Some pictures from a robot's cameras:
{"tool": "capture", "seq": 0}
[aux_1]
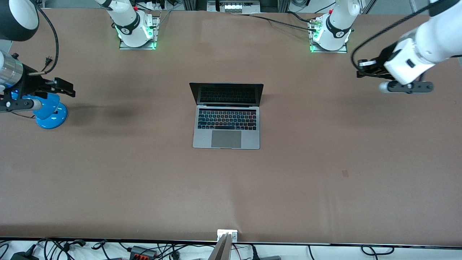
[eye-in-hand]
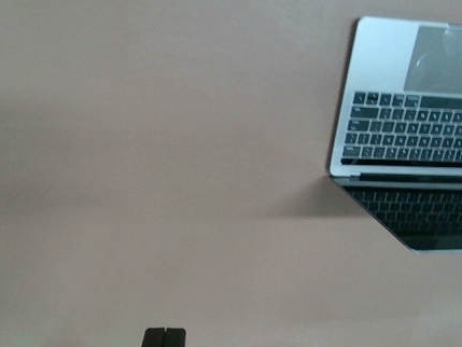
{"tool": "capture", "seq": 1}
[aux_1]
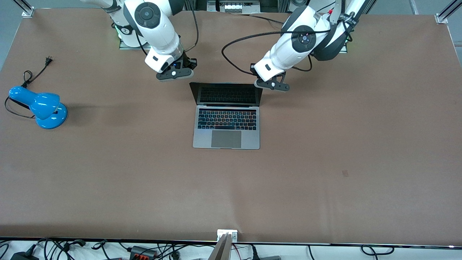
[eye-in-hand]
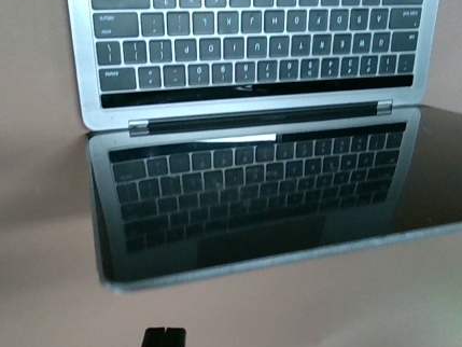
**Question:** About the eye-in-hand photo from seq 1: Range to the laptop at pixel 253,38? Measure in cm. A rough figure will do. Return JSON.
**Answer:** {"answer_cm": 33}

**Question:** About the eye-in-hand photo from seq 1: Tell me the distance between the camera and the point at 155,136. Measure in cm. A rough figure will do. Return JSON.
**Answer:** {"answer_cm": 31}

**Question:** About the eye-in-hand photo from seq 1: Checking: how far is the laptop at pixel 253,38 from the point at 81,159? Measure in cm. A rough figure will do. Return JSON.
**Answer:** {"answer_cm": 16}

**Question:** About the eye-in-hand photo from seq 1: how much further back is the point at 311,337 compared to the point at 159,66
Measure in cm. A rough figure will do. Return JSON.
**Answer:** {"answer_cm": 15}

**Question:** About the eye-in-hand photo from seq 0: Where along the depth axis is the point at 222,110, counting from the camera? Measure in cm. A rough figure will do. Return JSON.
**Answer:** {"answer_cm": 55}

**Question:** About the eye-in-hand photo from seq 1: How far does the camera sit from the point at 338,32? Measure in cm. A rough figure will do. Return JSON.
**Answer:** {"answer_cm": 36}

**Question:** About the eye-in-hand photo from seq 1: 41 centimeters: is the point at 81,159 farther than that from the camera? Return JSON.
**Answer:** {"answer": false}

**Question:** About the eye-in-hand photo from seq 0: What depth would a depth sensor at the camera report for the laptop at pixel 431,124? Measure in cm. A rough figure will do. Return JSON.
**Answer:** {"answer_cm": 62}

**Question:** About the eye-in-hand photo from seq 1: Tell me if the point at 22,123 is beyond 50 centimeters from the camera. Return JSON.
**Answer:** {"answer": false}

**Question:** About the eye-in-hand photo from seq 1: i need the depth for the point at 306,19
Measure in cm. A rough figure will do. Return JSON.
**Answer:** {"answer_cm": 34}

